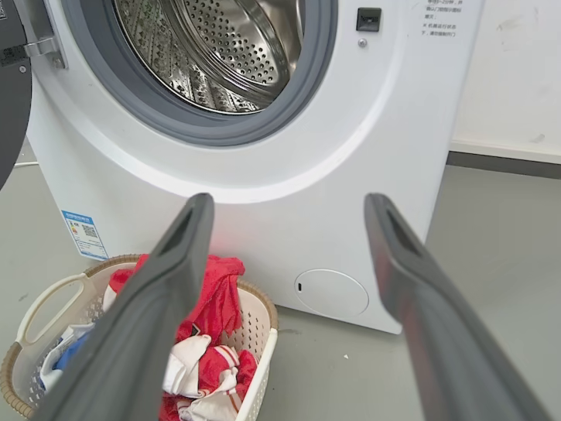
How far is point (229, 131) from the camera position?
0.49 m

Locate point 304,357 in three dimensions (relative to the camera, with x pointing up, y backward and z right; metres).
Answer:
(-0.233, -0.622, 0.037)

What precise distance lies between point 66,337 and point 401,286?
1.802 ft

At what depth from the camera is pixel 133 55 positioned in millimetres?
543

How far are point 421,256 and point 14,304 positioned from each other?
84.2cm

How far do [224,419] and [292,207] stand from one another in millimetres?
288

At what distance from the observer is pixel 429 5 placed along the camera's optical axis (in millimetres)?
319

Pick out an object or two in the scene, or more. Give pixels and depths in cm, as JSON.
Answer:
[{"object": "basket", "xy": [45, 299], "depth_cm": 50.5}]

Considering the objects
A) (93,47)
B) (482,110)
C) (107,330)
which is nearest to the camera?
(107,330)

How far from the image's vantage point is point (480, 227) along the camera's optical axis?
84.6cm

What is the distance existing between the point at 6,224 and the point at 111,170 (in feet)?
1.75

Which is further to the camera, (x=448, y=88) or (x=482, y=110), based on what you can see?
(x=482, y=110)

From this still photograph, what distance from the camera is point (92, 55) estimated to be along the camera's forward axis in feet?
1.60

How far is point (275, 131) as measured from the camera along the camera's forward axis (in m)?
0.47

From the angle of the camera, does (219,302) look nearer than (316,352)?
Yes

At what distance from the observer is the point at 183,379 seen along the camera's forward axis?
0.49 m

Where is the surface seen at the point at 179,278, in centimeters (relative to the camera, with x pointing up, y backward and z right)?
(-1.5, -8.6, -2.3)

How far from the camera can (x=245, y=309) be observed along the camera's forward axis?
21.94 inches
